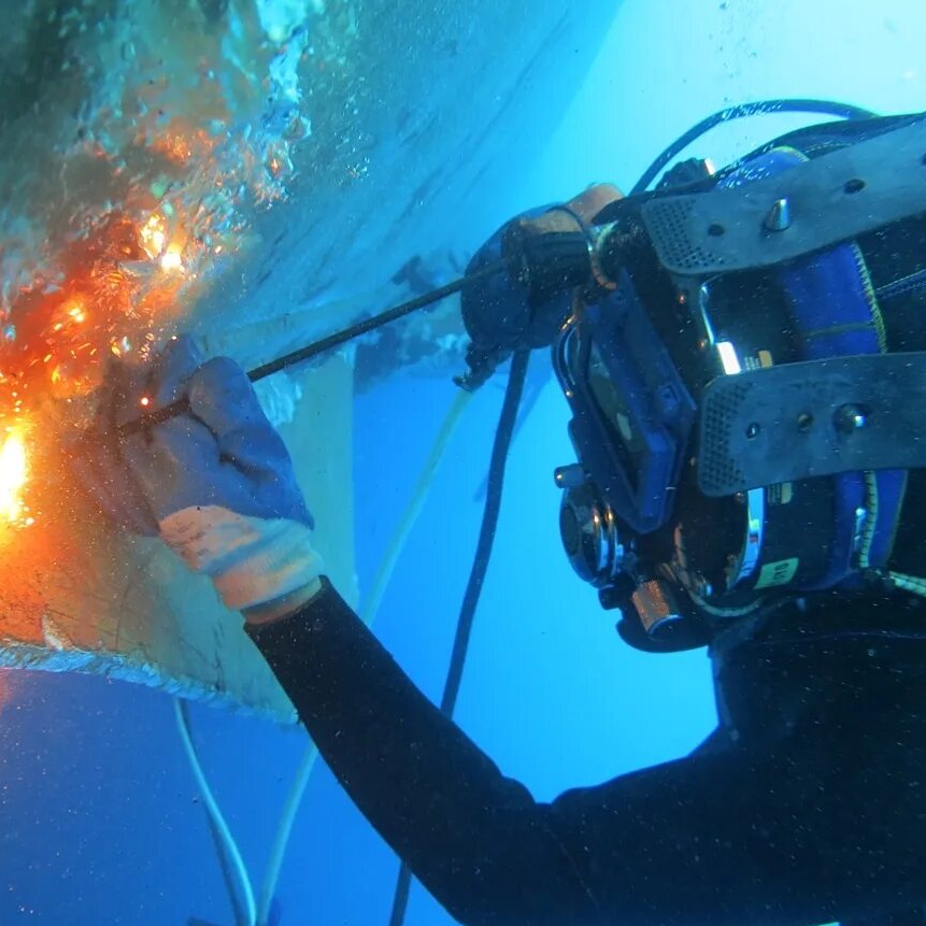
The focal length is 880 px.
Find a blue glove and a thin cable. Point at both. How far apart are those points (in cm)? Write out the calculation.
Blue glove: pixel (203, 478), depth ≈ 66.5 cm
Thin cable: pixel (218, 832), depth ≈ 122.8 cm
Offset across the image ≈ 47.7 cm
Depth offset = 122.8 − 66.5 = 56.3 cm
Total distance = √(offset across the image² + depth offset²) = √(47.7² + 56.3²) = 73.8 cm
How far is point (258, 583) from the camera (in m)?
0.717
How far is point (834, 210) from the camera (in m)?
0.539
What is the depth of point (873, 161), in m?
0.542
